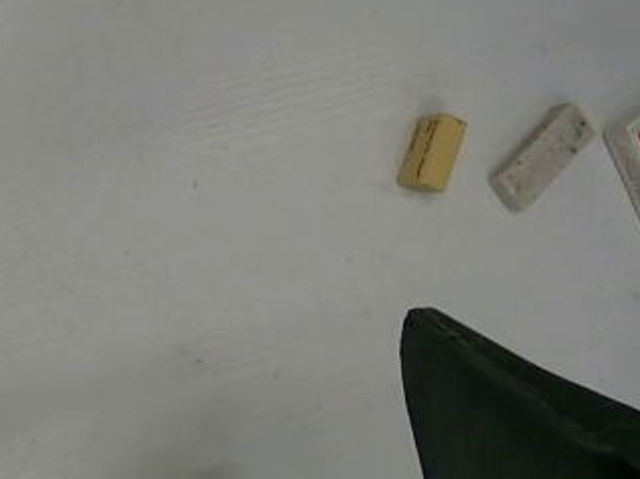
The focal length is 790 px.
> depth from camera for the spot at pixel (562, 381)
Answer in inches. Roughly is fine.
4 in.
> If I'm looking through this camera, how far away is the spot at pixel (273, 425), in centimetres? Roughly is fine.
34 cm, roughly.
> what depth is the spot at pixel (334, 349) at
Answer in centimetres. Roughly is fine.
Its depth is about 35 cm.
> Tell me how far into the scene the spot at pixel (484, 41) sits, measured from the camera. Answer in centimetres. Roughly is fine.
The depth is 37 cm.
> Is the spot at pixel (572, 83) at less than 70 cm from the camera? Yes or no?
yes
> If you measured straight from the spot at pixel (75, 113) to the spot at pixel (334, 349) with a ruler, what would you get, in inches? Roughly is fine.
Approximately 6 in.
